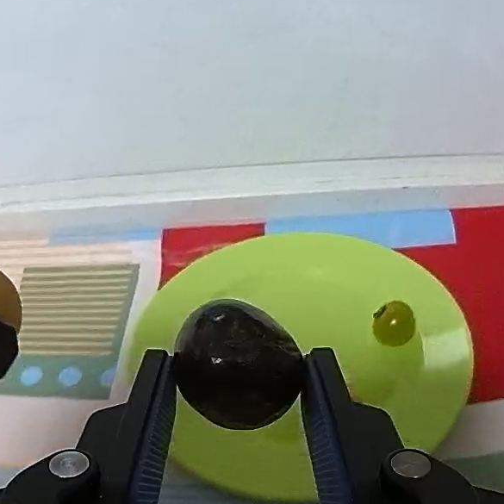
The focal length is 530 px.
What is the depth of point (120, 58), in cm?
37.6
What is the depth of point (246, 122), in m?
0.41
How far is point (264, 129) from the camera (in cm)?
40.8
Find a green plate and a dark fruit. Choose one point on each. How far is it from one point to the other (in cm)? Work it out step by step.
Green plate: at (323, 288), depth ~ 37.9 cm
Dark fruit: at (241, 369), depth ~ 10.6 cm
Offset across the image ~ 6.3 cm
Depth offset = 37.9 - 10.6 = 27.3 cm
Total distance = sqrt(offset across the image**2 + depth offset**2) = sqrt(6.3**2 + 27.3**2) = 28.0 cm
